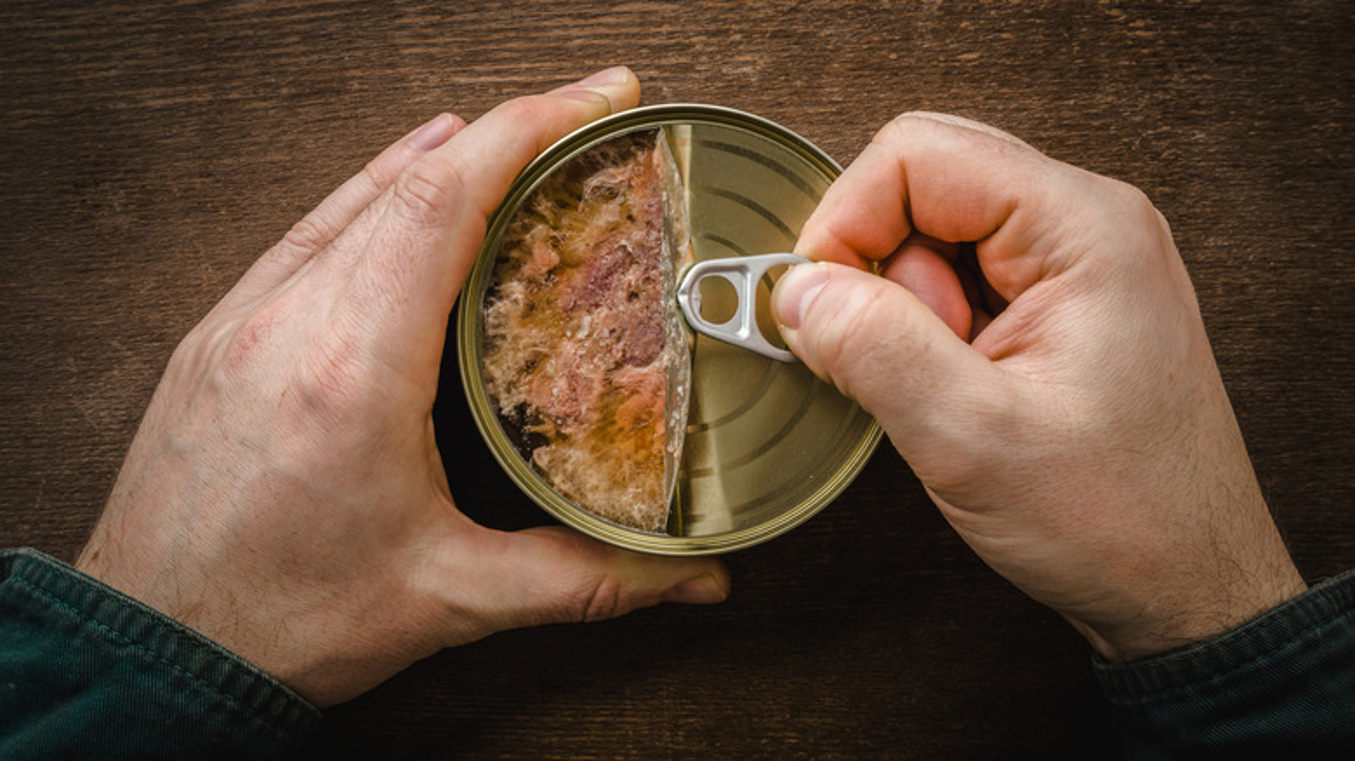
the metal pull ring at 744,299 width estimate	2.4 cm
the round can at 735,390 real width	9.2 cm
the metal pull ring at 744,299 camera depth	16.9 cm
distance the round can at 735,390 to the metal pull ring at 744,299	1.9 cm
